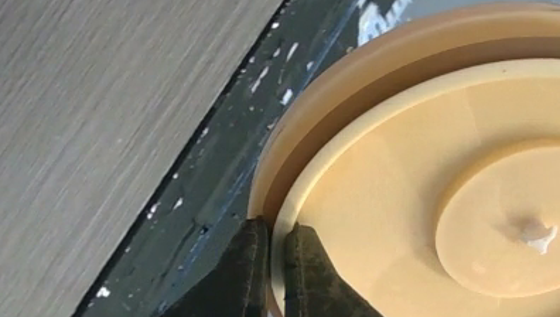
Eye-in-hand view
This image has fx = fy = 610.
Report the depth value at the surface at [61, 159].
about 306 mm
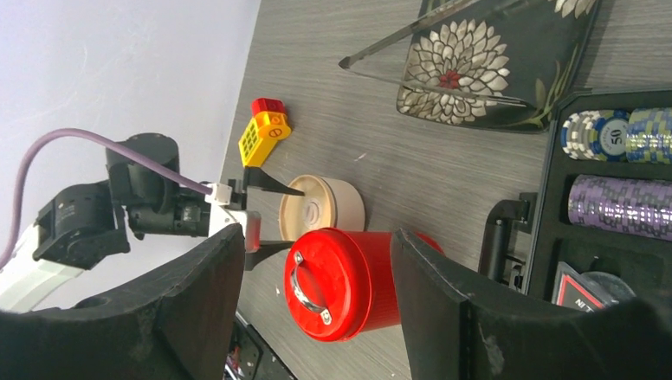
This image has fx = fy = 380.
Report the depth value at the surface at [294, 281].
about 361 mm
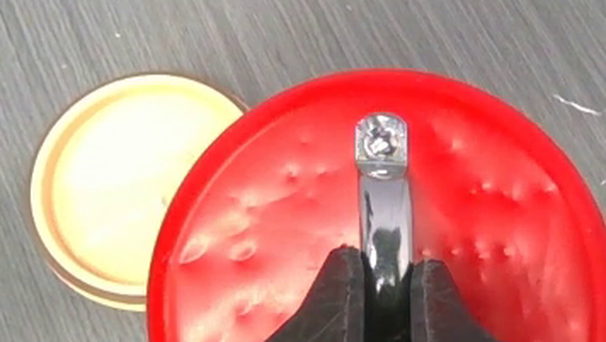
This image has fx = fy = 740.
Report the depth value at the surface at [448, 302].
about 112 mm
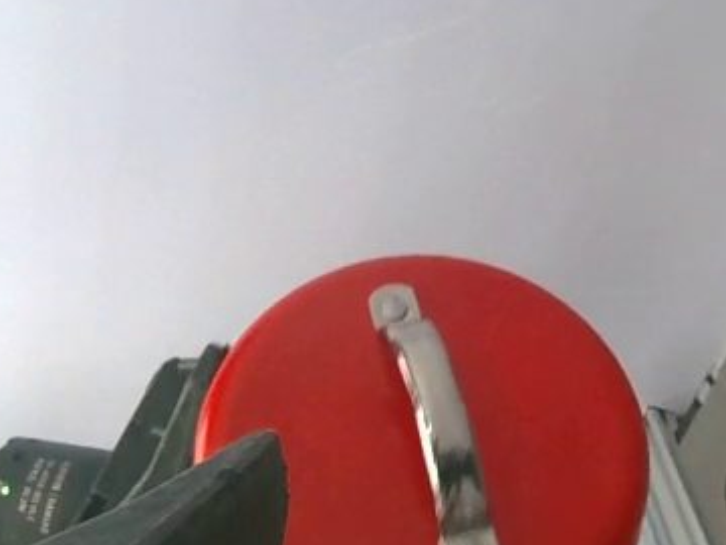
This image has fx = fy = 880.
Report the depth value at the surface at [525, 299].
about 215 mm
